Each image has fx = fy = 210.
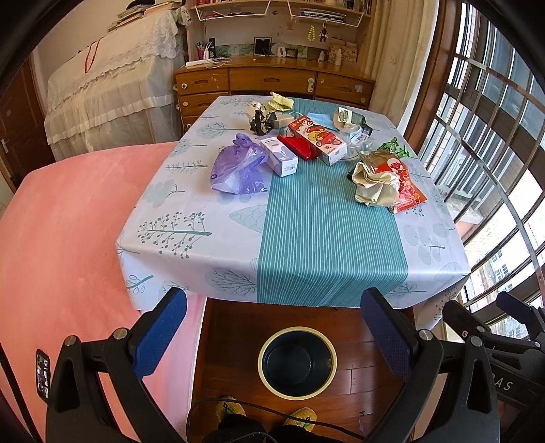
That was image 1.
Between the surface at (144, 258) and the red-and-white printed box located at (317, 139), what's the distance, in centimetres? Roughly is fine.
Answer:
Approx. 39 cm.
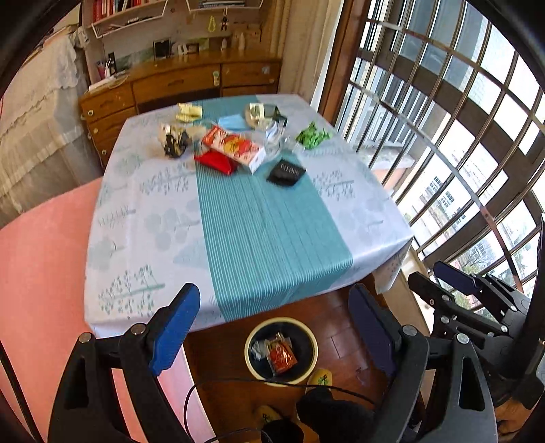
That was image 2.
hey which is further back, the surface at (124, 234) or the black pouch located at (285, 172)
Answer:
The black pouch located at (285, 172).
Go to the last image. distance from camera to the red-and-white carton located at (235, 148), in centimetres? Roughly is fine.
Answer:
Approx. 39 cm.
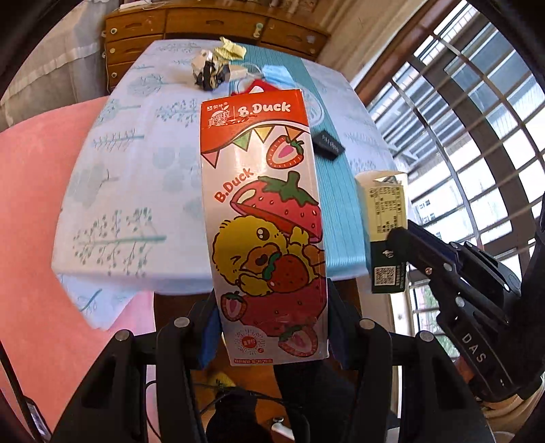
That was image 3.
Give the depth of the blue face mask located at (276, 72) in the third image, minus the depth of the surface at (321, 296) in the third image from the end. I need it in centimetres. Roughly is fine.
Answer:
6 cm.
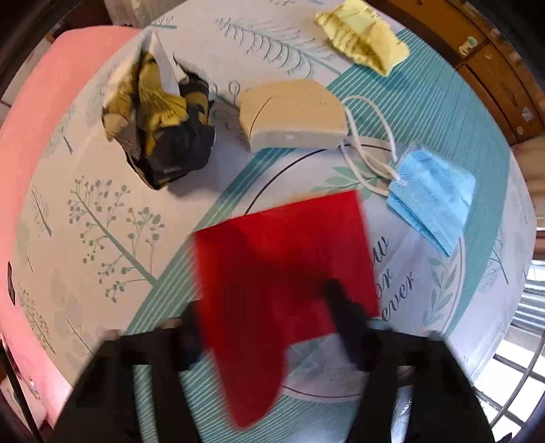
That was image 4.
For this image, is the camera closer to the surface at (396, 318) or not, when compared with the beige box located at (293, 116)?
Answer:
No.
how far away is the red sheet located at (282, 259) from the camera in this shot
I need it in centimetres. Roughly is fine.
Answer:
Approx. 11 cm.
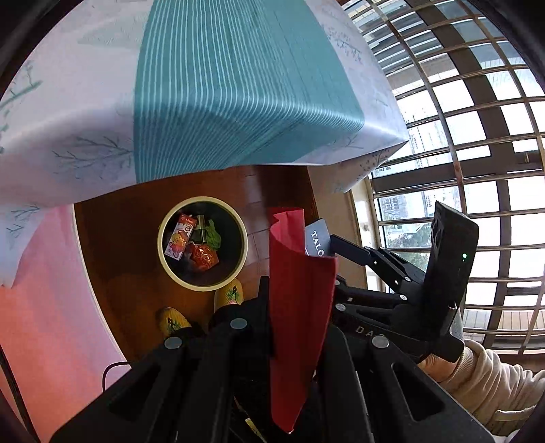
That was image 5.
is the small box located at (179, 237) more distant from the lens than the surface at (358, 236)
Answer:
No.
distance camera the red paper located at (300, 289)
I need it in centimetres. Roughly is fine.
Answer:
Approx. 6 cm.
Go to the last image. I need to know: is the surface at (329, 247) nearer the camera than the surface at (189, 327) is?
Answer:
Yes.
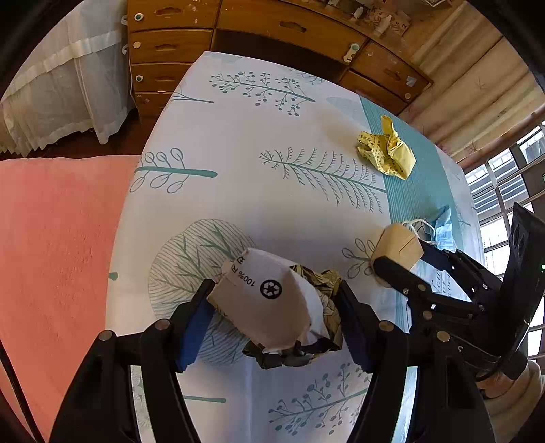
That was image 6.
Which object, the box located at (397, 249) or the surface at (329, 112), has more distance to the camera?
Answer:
The surface at (329, 112).
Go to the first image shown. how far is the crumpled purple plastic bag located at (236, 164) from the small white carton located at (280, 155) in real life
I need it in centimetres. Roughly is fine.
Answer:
Approx. 10 cm.
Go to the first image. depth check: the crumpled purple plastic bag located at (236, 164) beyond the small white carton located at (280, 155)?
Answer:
No.
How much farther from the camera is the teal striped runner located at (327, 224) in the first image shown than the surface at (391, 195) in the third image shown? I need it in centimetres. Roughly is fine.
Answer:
19 cm.
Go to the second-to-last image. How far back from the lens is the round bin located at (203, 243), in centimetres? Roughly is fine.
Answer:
Approx. 65 cm.
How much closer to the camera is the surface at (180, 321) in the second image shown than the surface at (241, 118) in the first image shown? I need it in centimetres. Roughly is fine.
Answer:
44 cm.
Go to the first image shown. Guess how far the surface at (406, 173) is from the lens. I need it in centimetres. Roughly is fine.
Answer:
Approx. 36 cm.
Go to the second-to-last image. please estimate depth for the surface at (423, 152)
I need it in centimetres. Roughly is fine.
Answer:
Approx. 55 cm.
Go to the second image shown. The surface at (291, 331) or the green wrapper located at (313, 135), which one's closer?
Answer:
The green wrapper located at (313, 135).
